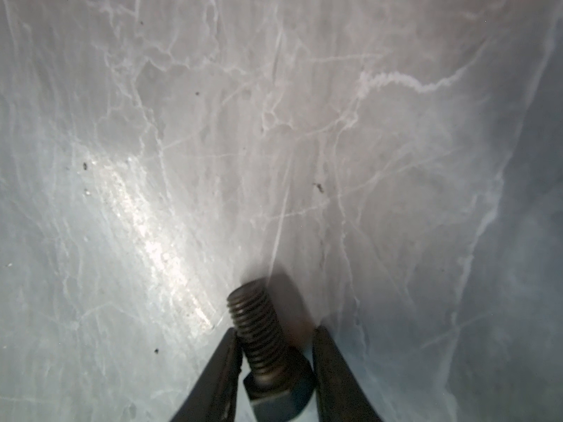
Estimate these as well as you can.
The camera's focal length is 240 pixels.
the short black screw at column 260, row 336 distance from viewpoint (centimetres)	8.4
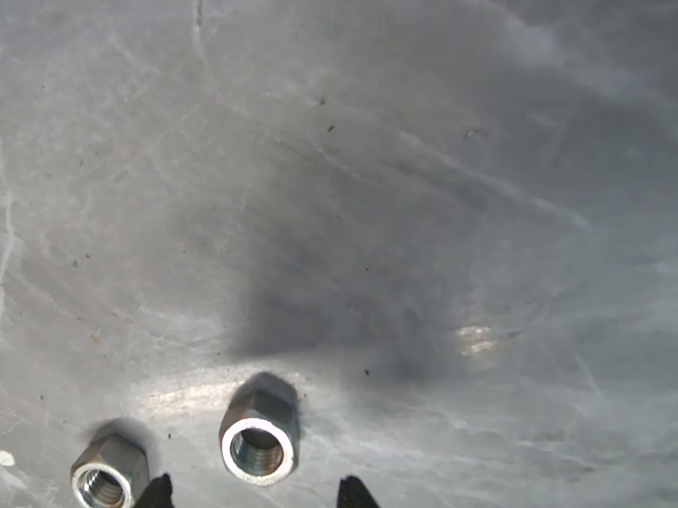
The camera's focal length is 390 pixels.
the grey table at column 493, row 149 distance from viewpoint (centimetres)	11.1
